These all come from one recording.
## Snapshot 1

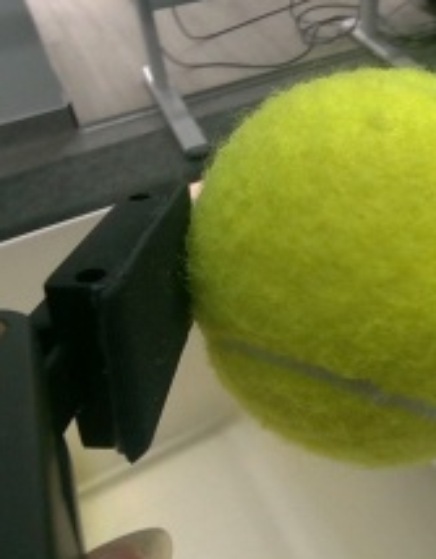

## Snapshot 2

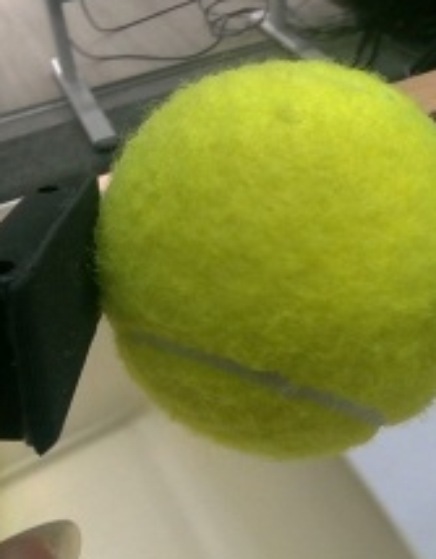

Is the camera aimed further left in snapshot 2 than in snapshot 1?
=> no
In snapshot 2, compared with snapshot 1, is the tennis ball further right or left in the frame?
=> left
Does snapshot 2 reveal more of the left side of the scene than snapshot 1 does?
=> no
